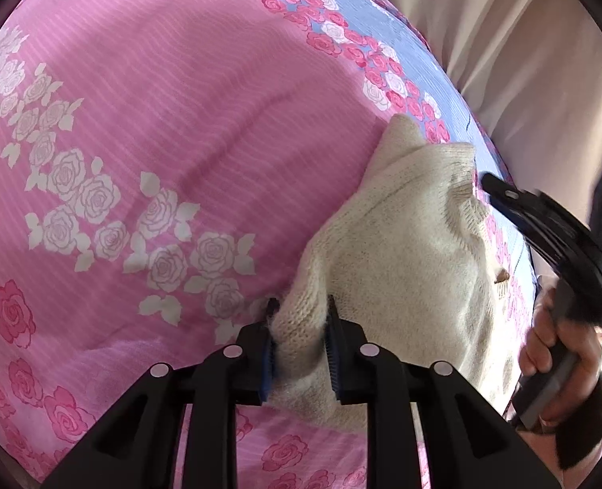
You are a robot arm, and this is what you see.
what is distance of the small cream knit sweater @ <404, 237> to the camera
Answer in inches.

6.1 in

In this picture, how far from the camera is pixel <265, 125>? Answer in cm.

13.1 cm

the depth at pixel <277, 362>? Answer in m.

0.098 m

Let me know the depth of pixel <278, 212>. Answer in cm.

13.3 cm

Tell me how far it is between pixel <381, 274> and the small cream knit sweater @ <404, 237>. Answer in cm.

3.2 cm

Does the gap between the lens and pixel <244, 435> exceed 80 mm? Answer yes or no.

yes

